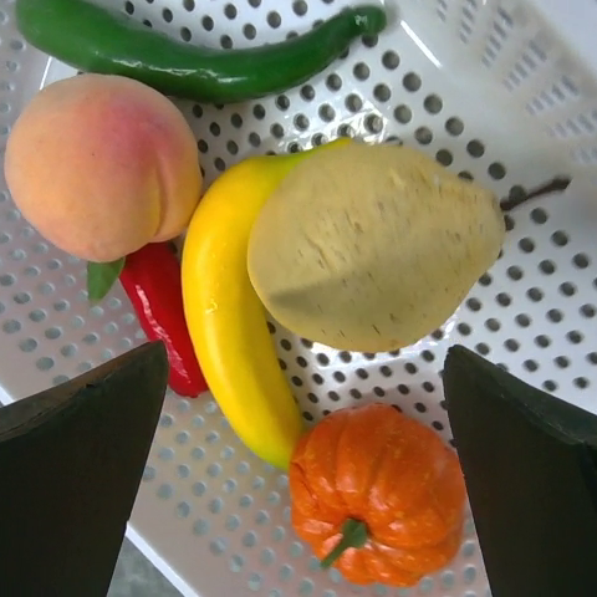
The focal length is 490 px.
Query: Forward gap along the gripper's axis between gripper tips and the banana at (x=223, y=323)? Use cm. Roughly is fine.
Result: 5 centimetres
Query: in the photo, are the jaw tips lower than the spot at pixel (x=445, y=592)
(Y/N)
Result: N
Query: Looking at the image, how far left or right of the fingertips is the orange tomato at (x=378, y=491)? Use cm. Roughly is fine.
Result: right: 3 centimetres
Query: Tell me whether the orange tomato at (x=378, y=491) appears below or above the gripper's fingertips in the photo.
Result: below
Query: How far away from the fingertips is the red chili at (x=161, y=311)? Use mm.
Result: 112 millimetres
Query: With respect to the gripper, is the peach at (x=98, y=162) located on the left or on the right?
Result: left
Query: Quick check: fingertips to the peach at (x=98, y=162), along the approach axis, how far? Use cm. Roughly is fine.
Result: 6 centimetres
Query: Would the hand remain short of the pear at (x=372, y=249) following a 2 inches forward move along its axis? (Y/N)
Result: N
